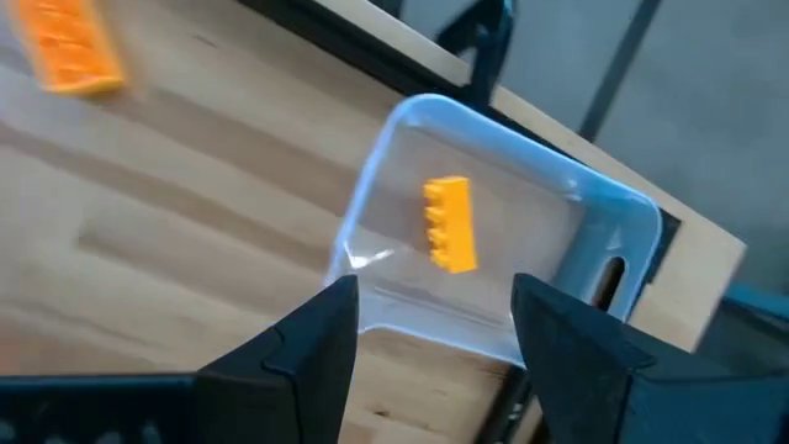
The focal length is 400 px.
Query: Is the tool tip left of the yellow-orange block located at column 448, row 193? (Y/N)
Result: Y.
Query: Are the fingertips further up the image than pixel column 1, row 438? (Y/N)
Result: Y.
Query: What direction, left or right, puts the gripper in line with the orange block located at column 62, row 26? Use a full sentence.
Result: The lateral correction needed for the orange block located at column 62, row 26 is to the left.
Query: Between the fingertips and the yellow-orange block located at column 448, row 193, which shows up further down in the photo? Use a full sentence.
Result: In the photo, the fingertips appear further down.
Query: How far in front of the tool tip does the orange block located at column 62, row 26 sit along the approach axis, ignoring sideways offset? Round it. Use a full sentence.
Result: In the gripper's forward direction, the gap from the tips to the orange block located at column 62, row 26 measures 14 cm.
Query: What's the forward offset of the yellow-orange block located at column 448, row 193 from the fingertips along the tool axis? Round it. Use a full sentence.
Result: Measured along the approach axis, the fingertips are short of the yellow-orange block located at column 448, row 193 by 16 cm.
